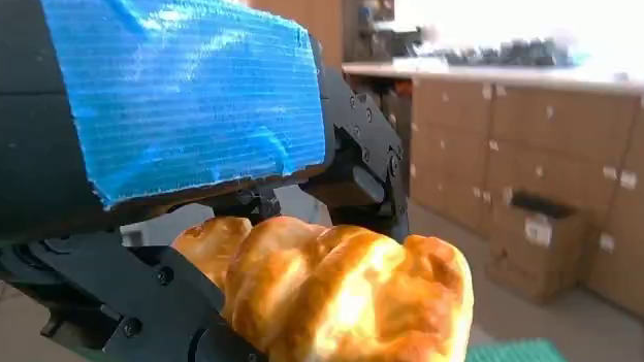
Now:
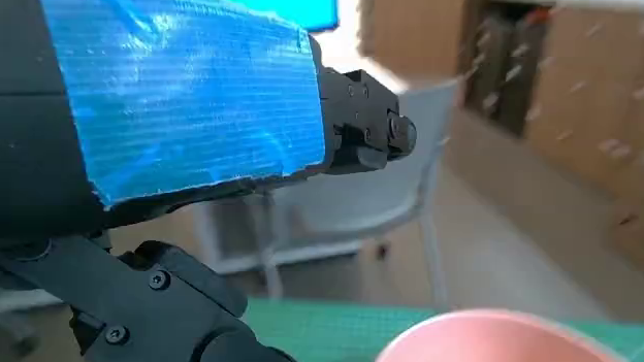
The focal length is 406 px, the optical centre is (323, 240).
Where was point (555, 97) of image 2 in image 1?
[428, 154]
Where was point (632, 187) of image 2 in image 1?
[499, 225]
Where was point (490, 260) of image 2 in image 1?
hidden
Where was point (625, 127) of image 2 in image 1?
[486, 175]
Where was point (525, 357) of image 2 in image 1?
out of view
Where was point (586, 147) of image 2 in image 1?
[460, 195]
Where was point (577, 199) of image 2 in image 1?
[461, 241]
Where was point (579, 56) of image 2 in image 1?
[439, 119]
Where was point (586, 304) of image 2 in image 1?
[482, 337]
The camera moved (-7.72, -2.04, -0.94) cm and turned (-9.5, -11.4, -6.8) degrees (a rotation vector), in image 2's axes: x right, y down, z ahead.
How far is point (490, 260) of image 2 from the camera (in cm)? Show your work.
Match in image 1: hidden, so can't triangulate
Estimated depth ≈ 157.9 cm
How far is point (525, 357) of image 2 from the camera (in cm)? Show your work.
Match in image 1: out of view, so can't triangulate
Estimated depth ≈ 33.2 cm
